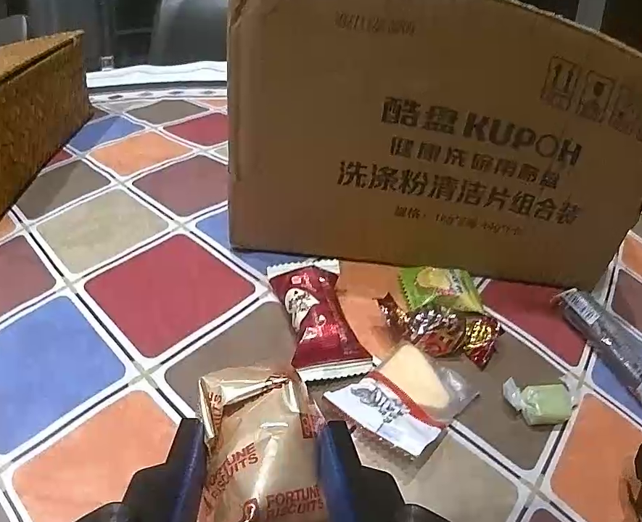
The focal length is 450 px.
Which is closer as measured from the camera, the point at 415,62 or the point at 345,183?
the point at 415,62

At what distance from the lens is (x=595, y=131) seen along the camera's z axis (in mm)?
186

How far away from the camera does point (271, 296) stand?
21.8cm

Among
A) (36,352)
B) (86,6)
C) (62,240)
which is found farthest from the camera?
(86,6)

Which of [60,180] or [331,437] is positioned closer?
[331,437]

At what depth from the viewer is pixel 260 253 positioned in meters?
0.243

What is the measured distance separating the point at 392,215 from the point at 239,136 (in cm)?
8.5

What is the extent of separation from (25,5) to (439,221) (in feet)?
5.471

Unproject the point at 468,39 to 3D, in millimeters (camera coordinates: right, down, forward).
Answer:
(64, -94, 165)

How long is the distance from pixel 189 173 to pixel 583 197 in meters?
0.258

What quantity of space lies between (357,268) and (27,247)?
0.197m

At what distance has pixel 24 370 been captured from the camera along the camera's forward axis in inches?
6.37

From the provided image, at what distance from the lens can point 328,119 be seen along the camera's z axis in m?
0.191

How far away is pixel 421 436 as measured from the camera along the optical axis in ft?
0.492

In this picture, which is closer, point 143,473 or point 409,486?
point 143,473

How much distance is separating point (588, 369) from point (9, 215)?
0.375 metres

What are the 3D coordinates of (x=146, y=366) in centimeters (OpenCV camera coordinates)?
(-7.4, 4.4, 17.4)

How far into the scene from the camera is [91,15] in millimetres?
1227

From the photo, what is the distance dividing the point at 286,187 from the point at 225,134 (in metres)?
0.190

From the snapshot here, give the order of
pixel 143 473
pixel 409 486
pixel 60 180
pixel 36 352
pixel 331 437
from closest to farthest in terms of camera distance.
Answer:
pixel 143 473, pixel 331 437, pixel 409 486, pixel 36 352, pixel 60 180

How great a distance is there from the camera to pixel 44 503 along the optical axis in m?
0.118

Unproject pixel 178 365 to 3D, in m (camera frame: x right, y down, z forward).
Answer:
(-0.060, 0.044, 0.178)

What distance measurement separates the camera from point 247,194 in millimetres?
217
